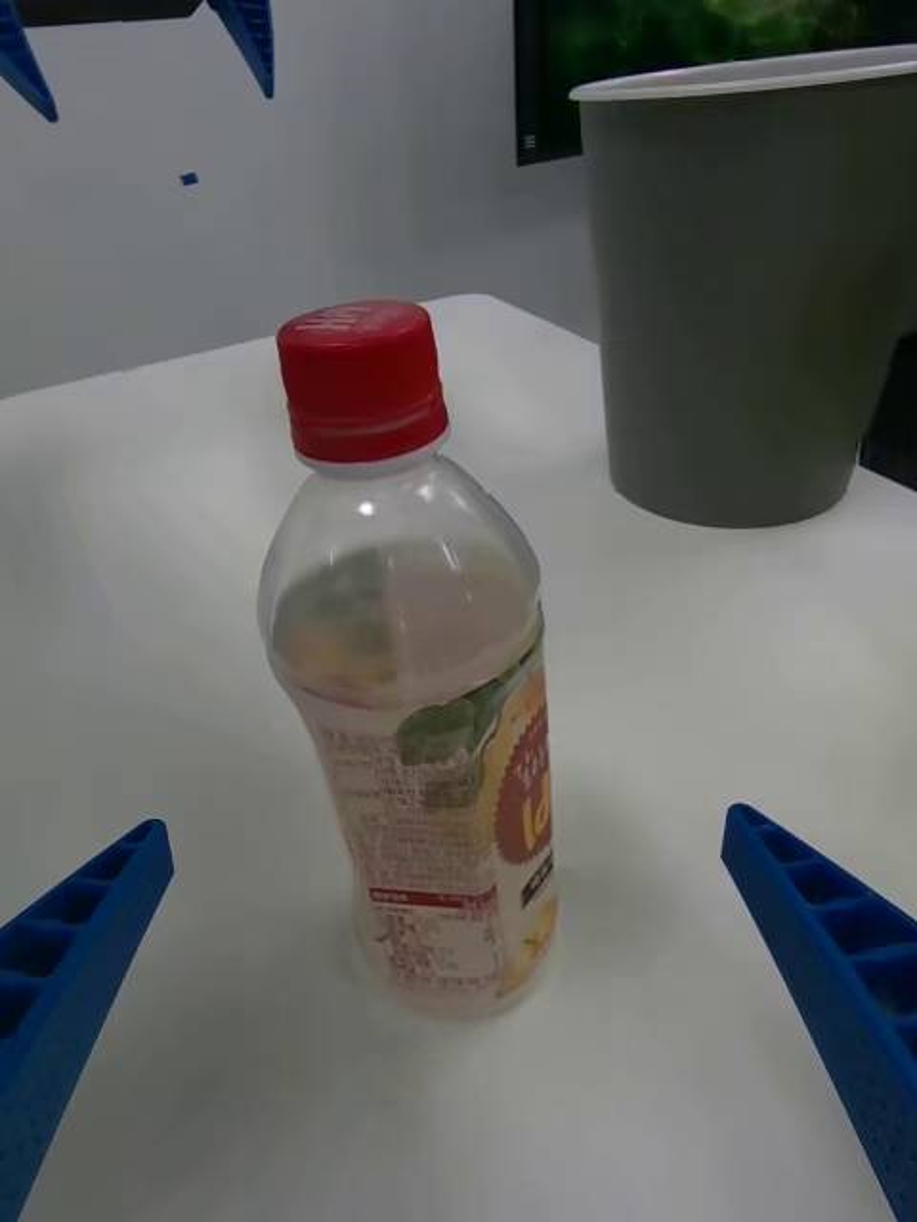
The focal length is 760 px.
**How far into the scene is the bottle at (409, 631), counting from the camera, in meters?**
Around 0.154m.

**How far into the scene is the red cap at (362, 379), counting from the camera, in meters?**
Around 0.133m.

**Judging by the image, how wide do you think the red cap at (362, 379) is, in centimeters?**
Roughly 2.8cm.

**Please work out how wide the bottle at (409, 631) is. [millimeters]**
roughly 62mm

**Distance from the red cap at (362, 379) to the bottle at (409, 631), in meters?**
Close to 0.050m.

